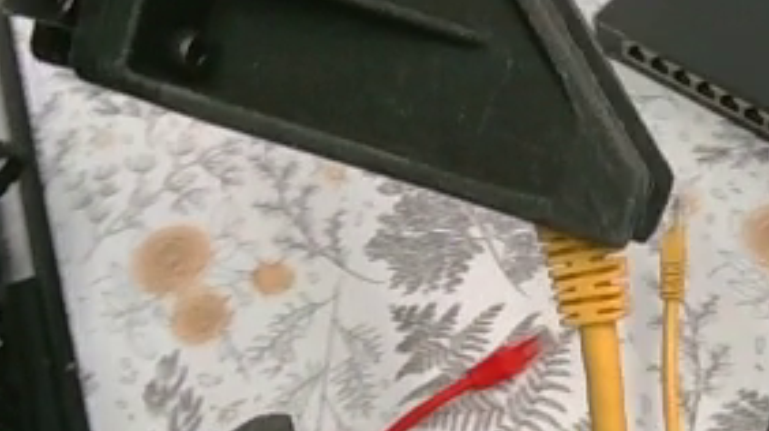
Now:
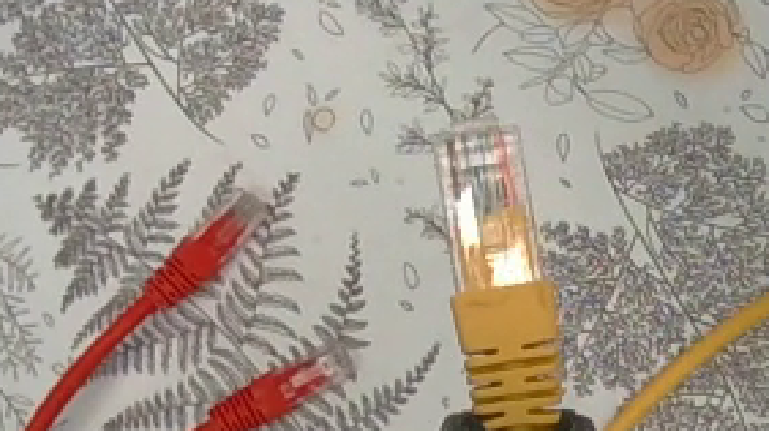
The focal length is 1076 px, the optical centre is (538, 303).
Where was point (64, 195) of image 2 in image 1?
[411, 307]
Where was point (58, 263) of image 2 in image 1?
[399, 349]
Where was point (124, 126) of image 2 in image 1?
[462, 274]
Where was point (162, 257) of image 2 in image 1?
[475, 359]
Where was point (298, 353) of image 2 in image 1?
out of view
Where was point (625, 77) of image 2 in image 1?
out of view
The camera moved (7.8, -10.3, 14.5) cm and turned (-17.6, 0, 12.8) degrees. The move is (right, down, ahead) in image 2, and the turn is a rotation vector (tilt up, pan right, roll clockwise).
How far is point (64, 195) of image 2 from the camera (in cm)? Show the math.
In image 1: (411, 307)
Lens distortion: small
With the camera's turn undone = (411, 307) rotated by (17.6, 0, -12.8) degrees = (372, -1)
Disparity in x = 372 - 64 = 308 px
Pixels from centre = 372 - 538 = -166 px
Depth = (focal length × move right - pixels from centre × move ahead) / disparity = (1076 × 7.8 - (-166) × 14.5) / 308 = (8392.8 - (-2407)) / 308 = 10799.8 / 308 = 35.1 cm
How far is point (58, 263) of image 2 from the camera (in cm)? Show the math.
In image 1: (399, 349)
Lens distortion: small
With the camera's turn undone = (399, 349) rotated by (17.6, 0, -12.8) degrees = (371, 46)
Disparity in x = 371 - 58 = 313 px
Pixels from centre = 371 - 538 = -167 px
Depth = (focal length × move right - pixels from centre × move ahead) / disparity = (1076 × 7.8 - (-167) × 14.5) / 313 = (8392.8 - (-2421.5)) / 313 = 10814.3 / 313 = 34.6 cm
